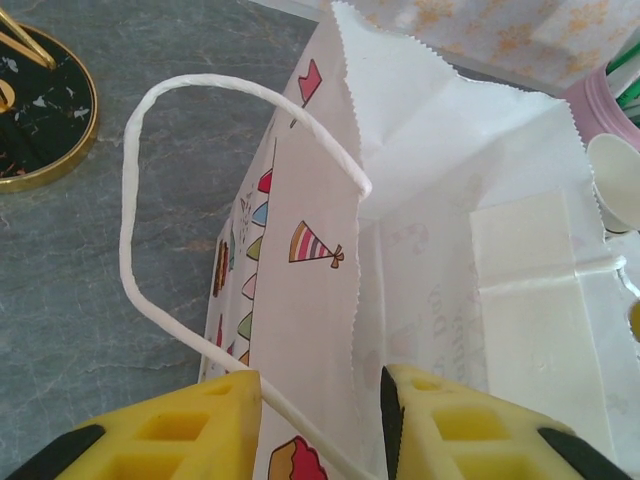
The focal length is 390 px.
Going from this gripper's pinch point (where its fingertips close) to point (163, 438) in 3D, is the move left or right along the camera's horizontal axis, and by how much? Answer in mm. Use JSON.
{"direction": "left", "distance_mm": 30}

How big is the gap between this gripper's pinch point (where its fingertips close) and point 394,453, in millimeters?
23

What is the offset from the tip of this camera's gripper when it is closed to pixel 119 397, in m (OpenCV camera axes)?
(-0.155, 0.088, 0.213)

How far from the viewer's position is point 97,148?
35.4 centimetres

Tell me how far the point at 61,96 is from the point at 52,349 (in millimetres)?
212

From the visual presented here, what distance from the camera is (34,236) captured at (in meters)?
0.32

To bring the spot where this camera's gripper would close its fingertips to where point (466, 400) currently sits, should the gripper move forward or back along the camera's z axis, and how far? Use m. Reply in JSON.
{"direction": "back", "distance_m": 0.022}

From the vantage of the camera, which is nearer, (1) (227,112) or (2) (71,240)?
(2) (71,240)

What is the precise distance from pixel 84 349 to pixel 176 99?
24.9 centimetres

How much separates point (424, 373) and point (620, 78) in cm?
45.9

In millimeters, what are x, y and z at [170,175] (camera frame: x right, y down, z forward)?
(-137, -62, 371)

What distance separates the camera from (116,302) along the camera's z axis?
0.32 m

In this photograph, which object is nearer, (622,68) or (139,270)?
(139,270)

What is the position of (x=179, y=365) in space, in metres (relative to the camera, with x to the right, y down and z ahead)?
(-0.114, 0.104, 0.328)

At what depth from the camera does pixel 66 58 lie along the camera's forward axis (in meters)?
0.35

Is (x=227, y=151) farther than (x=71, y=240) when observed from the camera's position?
Yes

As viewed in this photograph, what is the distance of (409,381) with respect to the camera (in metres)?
0.08

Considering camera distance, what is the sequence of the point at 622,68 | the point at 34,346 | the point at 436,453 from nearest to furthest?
the point at 436,453 < the point at 34,346 < the point at 622,68

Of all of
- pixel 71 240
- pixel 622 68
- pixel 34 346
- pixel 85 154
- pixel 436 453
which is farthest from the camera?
pixel 622 68

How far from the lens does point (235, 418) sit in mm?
72

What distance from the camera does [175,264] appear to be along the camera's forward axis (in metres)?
0.35

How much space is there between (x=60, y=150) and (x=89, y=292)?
120mm

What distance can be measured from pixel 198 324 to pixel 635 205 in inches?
15.20

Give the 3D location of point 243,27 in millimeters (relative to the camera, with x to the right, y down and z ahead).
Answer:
(-83, -247, 452)

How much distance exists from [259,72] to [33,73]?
0.701ft

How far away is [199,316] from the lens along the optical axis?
0.34 m

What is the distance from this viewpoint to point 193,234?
363 mm
